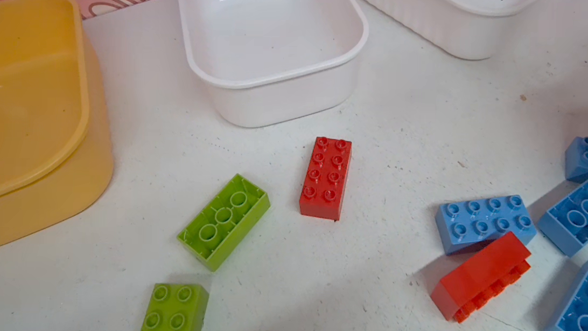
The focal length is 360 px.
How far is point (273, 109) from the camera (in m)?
0.328
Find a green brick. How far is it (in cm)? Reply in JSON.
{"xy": [172, 326], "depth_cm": 22.7}
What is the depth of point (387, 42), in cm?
42.1
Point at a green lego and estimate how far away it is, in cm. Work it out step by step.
Pixel: (225, 221)
Edges: (209, 204), (243, 237)
Apparent size = sqrt((243 - 209)^2 + (237 - 204)^2) = 47 px
Physical size ≈ 3.7 cm
Depth = focal length * physical size / apparent size = 360 * 3.7 / 47 = 28.3 cm
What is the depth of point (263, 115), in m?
0.330
